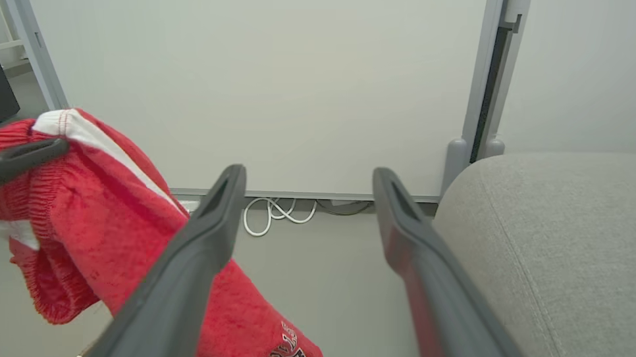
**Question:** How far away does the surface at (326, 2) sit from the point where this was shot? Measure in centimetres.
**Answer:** Maybe 59.1 cm.

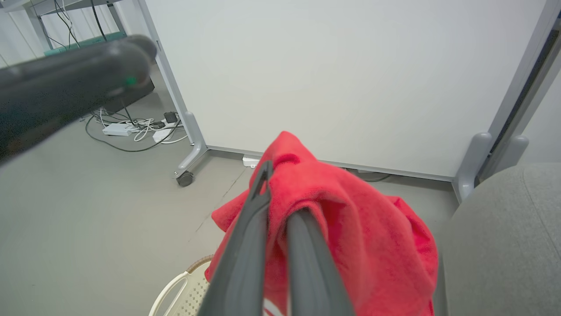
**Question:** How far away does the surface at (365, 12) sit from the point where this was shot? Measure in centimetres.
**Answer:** Maybe 46.0 cm.

